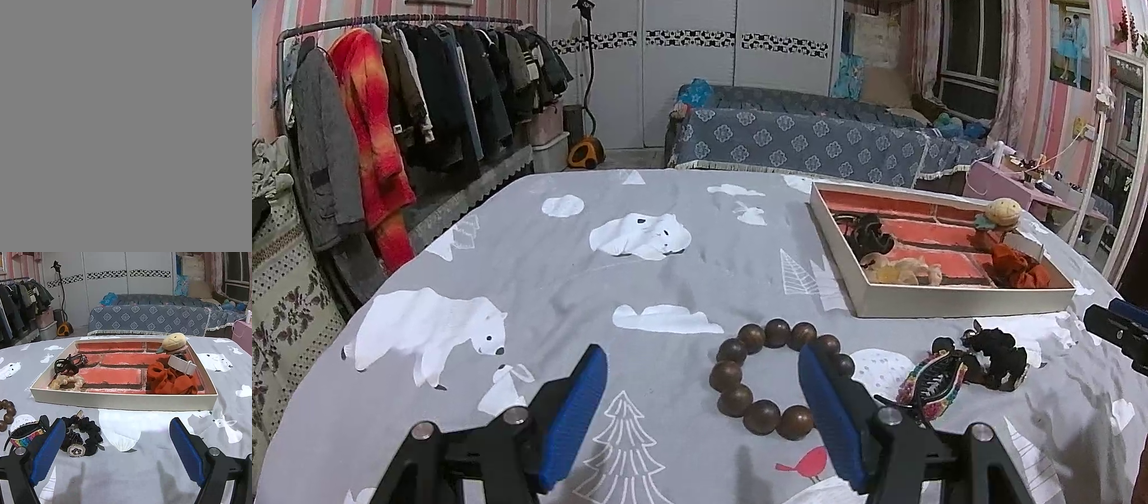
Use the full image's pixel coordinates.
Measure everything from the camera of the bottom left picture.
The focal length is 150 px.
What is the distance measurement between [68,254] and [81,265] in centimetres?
44.8

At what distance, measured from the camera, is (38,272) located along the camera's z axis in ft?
8.261

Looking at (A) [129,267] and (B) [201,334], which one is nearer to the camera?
(B) [201,334]

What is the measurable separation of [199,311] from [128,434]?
1621 mm

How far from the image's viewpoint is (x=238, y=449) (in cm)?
15.7

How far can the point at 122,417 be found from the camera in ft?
0.763

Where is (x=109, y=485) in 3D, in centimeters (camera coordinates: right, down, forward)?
(-1.7, 12.0, 14.3)

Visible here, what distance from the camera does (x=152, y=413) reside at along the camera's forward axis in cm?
23.4

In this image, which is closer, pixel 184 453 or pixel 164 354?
pixel 184 453

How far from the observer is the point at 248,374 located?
0.977 feet

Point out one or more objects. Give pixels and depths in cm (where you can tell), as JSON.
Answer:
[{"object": "white band", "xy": [181, 365]}, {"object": "jewelled flower charm", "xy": [77, 450], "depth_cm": 16.7}, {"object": "pale yellow scrunchie", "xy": [66, 380], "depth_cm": 27.2}, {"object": "orange scrunchie", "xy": [171, 380], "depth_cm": 27.1}, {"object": "burger-shaped plush clip", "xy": [174, 341], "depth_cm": 29.4}]

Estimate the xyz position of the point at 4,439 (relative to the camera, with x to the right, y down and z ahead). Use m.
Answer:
(-0.201, 0.103, 0.184)

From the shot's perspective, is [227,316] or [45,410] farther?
[227,316]

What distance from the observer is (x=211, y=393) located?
235mm

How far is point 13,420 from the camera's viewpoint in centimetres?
22.2

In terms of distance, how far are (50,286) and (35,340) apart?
5.337 feet

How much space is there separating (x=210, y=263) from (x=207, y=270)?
0.217m

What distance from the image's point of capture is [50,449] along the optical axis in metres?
0.077
